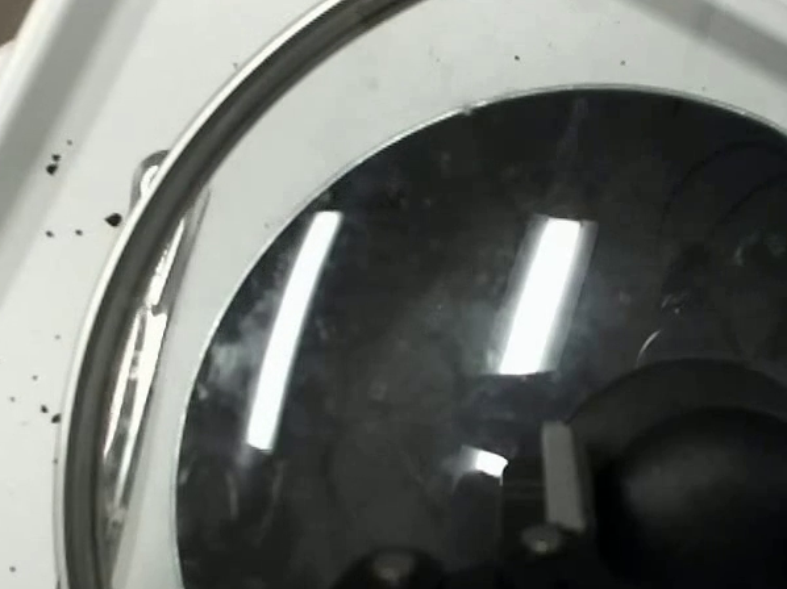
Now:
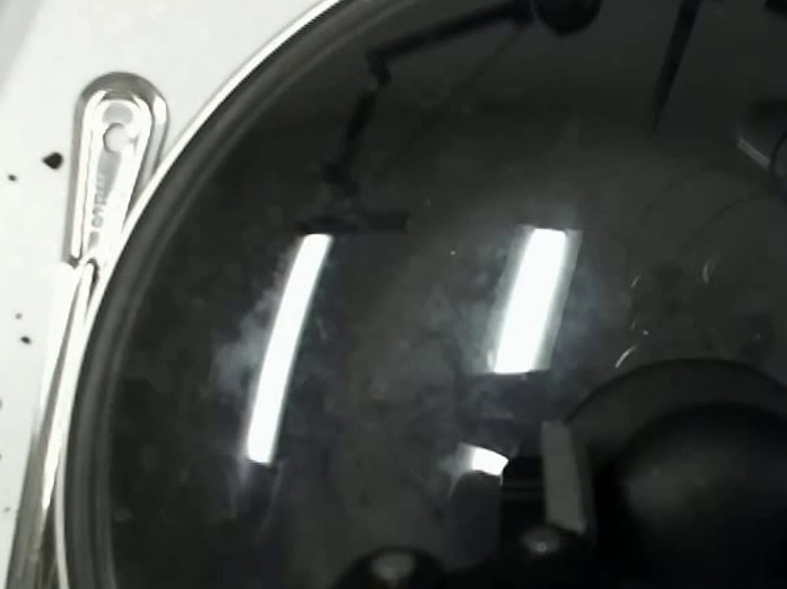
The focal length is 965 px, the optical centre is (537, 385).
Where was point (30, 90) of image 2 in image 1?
[96, 162]
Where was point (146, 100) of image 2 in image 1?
hidden
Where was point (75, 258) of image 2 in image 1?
hidden
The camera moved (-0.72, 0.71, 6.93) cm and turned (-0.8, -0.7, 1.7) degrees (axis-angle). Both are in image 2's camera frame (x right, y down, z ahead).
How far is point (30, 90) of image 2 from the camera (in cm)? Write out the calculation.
Same point in image 1: (96, 162)
Lens distortion: small
Corrected for the turn = (96, 162) rotated by (0.8, 0.7, -1.7) degrees = (102, 162)
Parallax in x = 102 - 30 = 72 px
Pixels from centre = 102 - 537 = -435 px
Depth = (focal length * move right - pixels from centre * move ahead) / parallax = (965 * (-0.72) - (-435) * 6.93) / 72 = (-694.8 - (-3014.55)) / 72 = 2319.75 / 72 = 32.2 cm
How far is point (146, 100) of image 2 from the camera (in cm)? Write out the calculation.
Same point in image 1: hidden, so can't triangulate
Depth by eye ~ 31.6 cm
